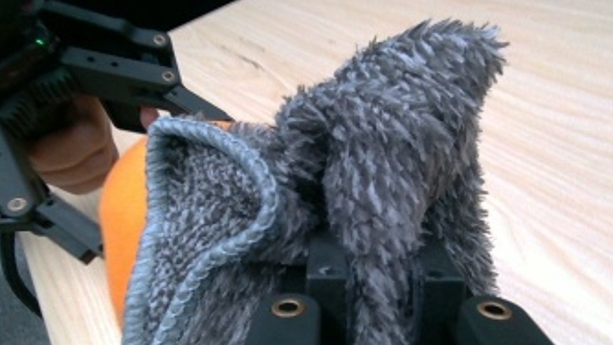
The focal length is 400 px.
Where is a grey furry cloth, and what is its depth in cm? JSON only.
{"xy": [362, 164], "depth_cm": 8.0}
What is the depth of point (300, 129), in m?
0.087
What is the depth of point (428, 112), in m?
0.082
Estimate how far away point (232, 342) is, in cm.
8.5
